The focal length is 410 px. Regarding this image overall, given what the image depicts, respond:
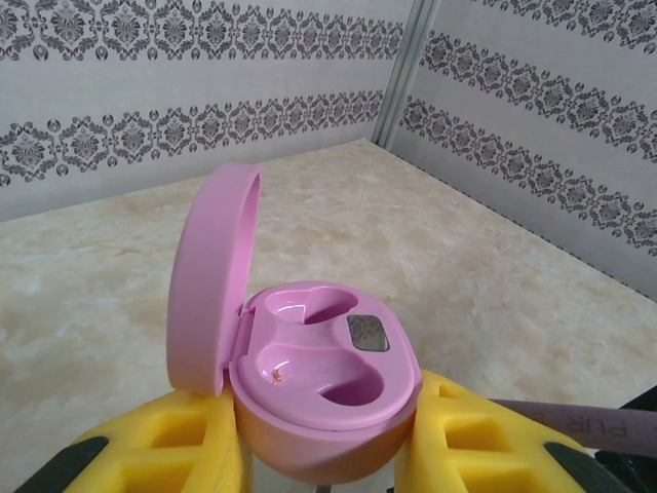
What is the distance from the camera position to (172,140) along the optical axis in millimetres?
575

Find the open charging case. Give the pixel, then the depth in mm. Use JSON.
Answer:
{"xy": [323, 359], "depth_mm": 87}

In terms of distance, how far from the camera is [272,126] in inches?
27.64

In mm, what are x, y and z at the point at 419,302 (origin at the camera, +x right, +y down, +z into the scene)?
(122, 66, 505)

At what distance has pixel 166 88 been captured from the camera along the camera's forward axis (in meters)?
0.528

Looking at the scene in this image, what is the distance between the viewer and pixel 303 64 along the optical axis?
675 mm

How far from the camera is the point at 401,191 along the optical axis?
0.742 m

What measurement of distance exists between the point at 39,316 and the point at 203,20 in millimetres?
400

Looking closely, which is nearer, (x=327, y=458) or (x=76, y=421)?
(x=327, y=458)

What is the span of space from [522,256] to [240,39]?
542 mm

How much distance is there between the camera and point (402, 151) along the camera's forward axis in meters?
0.938

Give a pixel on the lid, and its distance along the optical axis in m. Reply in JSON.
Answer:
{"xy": [211, 276], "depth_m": 0.060}

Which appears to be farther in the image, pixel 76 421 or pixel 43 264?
pixel 43 264

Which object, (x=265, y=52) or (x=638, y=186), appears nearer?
(x=265, y=52)

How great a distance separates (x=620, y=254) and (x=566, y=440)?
807 millimetres

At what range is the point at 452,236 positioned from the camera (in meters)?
0.650

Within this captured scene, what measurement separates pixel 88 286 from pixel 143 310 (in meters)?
0.065

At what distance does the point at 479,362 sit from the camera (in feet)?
1.466

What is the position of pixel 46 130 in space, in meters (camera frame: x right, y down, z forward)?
(-0.311, -0.135, 0.452)
